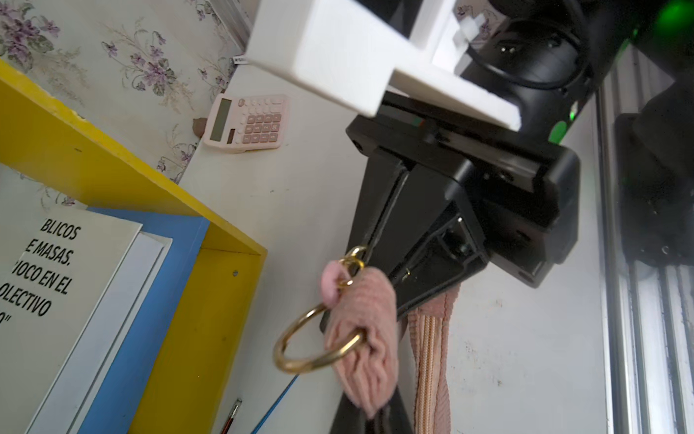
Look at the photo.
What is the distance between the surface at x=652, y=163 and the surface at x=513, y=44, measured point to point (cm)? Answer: approx 37.7cm
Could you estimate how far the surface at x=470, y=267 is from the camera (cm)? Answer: It's roughly 15.6cm from the lens.
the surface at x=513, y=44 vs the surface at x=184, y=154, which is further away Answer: I'd go with the surface at x=184, y=154.
